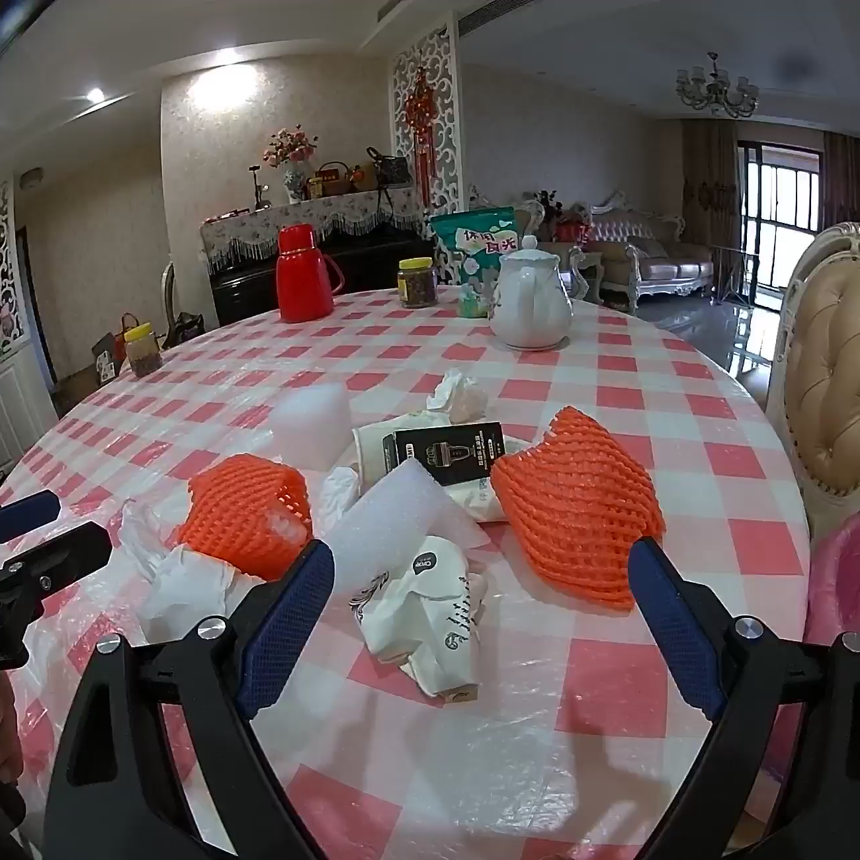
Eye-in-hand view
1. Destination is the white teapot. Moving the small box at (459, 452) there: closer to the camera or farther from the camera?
farther
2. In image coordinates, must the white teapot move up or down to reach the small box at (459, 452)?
down
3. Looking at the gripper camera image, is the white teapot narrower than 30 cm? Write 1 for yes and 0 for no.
1
